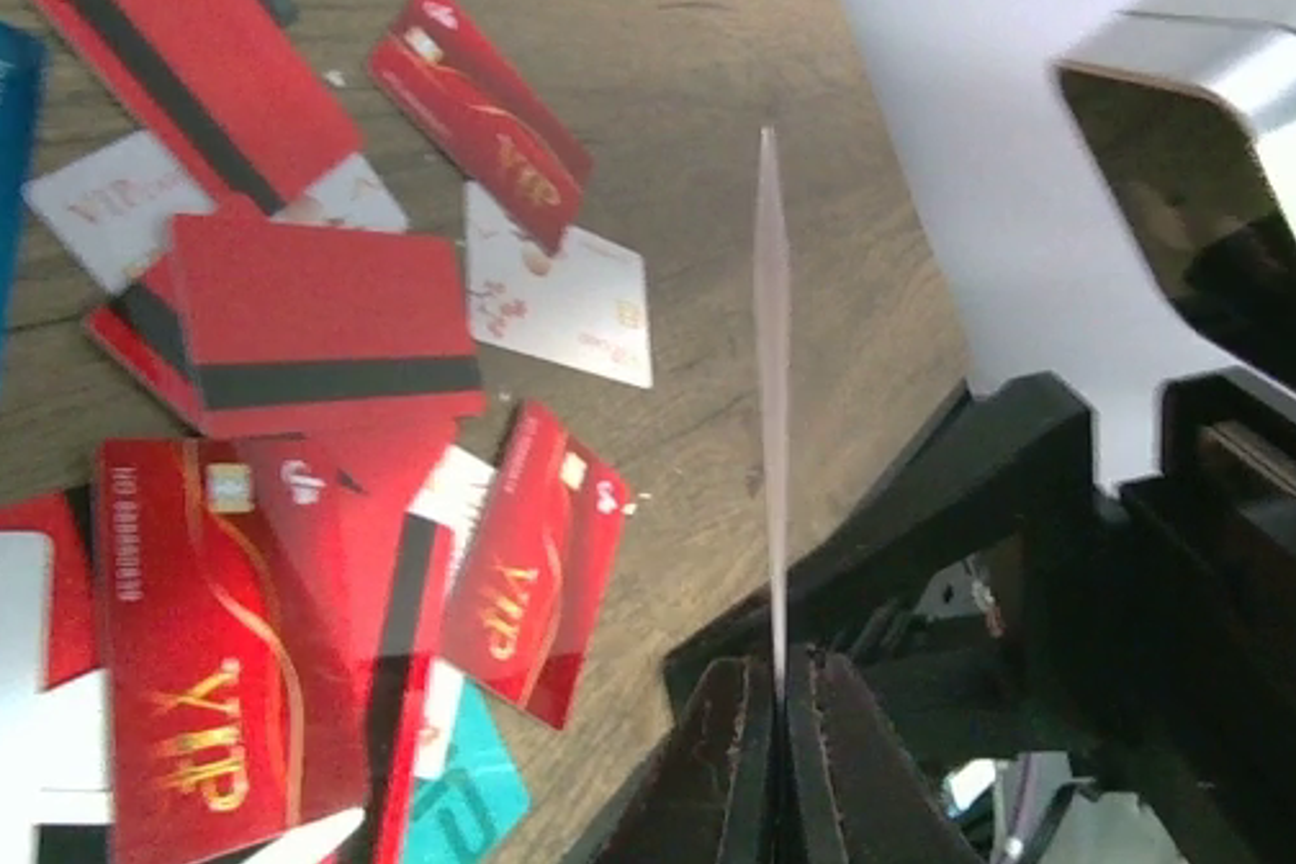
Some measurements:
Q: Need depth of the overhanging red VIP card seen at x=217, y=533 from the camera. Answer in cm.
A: 21.8cm
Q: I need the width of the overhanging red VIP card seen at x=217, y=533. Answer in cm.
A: 5.0cm
